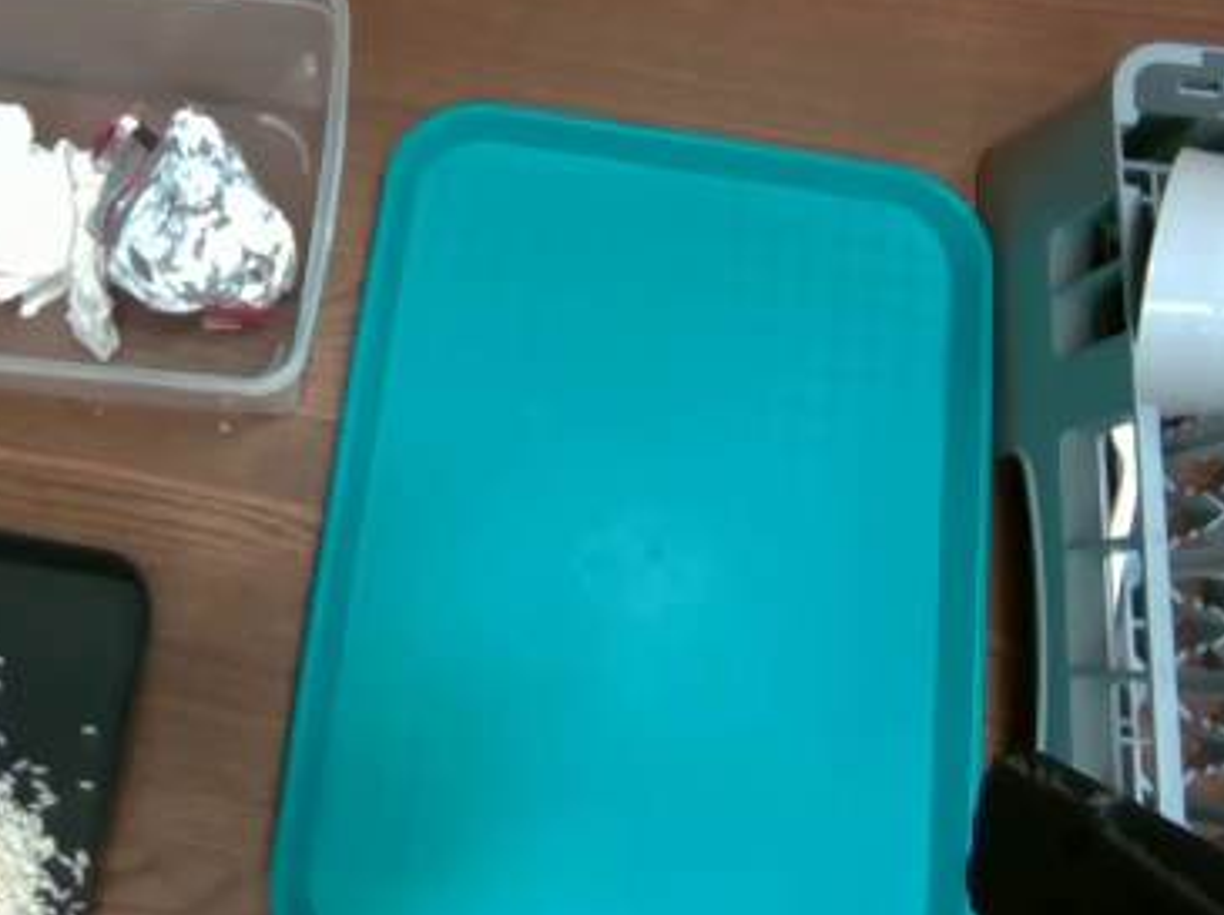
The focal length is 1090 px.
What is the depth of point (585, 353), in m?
0.531
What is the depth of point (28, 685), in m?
0.477
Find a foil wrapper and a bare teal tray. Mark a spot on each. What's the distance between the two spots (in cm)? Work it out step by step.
Foil wrapper: pixel (199, 249), depth ≈ 48.8 cm
Bare teal tray: pixel (632, 775), depth ≈ 48.6 cm
Offset in the image plane ≈ 30.5 cm
Depth offset = 48.8 − 48.6 = 0.2 cm
Straight-line distance = √(offset in the image plane² + depth offset²) = √(30.5² + 0.2²) = 30.5 cm
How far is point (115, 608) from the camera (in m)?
0.485
